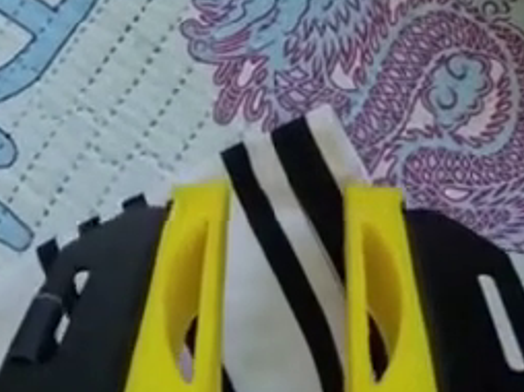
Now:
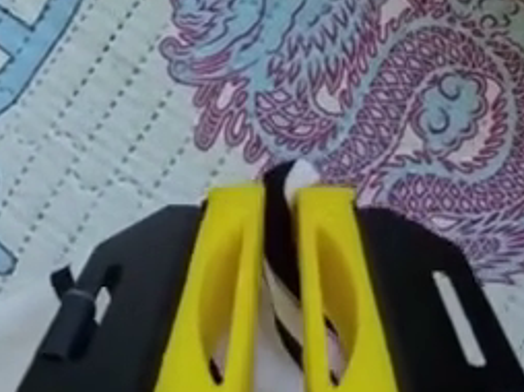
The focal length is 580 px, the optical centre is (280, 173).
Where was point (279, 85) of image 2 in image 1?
[296, 64]
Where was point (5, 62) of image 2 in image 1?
[28, 42]
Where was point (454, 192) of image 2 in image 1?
[465, 165]
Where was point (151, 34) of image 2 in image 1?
[172, 15]
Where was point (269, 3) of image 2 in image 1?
out of view
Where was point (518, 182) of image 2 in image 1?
out of view
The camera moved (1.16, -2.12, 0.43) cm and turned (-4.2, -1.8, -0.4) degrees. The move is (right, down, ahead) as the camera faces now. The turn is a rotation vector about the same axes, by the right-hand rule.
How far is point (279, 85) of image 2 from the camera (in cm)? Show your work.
Match in image 1: (296, 64)
Lens distortion: small
With the camera's turn undone = (296, 64) rotated by (4.2, 1.8, 0.4) degrees = (316, 19)
Shift in y = 19 - 85 = -66 px
Pixels from centre = 19 - 173 = -154 px
Depth = (focal length * move down - pixels from centre * move ahead) / shift = (580 * (-2.12) - (-154) * 0.43) / (-66) = (-1229.6 - (-66.22)) / (-66) = -1163.38 / (-66) = 17.6 cm
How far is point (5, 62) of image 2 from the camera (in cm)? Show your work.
Match in image 1: (28, 42)
Lens distortion: too large to triangulate
Depth: about 17.3 cm
